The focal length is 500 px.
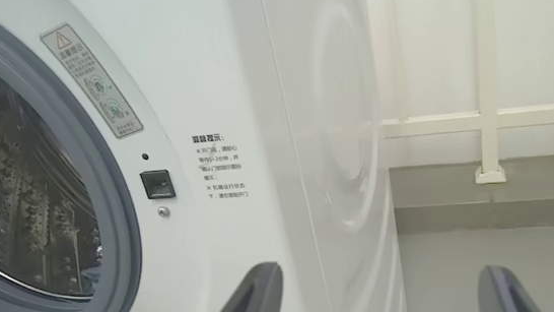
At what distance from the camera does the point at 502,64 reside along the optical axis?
3.904 ft

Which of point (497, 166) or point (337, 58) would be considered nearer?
point (337, 58)

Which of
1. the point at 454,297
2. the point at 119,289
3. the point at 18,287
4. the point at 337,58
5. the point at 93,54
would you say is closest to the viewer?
the point at 93,54

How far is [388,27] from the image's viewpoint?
4.077ft

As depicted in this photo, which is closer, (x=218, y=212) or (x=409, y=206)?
(x=218, y=212)

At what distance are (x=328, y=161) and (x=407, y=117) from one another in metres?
0.883

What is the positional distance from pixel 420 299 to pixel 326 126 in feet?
1.975

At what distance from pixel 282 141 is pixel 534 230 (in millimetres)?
940

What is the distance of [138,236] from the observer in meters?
0.422

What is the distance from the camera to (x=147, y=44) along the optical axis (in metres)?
0.338

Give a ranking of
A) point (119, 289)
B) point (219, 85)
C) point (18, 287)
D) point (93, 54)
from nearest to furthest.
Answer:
point (219, 85) → point (93, 54) → point (119, 289) → point (18, 287)

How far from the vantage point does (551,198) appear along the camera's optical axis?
104.9 centimetres

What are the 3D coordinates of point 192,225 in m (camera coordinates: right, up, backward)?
(-0.064, -0.053, -0.396)

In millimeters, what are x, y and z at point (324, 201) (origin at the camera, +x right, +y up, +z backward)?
(42, -40, -443)

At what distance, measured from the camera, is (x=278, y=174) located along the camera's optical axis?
1.165ft

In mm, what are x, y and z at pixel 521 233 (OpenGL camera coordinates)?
(564, -172, -1071)

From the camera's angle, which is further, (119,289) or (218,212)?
(119,289)

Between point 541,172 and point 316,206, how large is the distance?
1.017m

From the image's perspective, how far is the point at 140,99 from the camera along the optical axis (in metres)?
0.374

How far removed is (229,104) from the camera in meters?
0.334

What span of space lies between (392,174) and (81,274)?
0.978m

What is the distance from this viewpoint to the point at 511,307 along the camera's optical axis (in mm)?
85

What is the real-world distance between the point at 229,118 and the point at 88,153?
0.421 ft
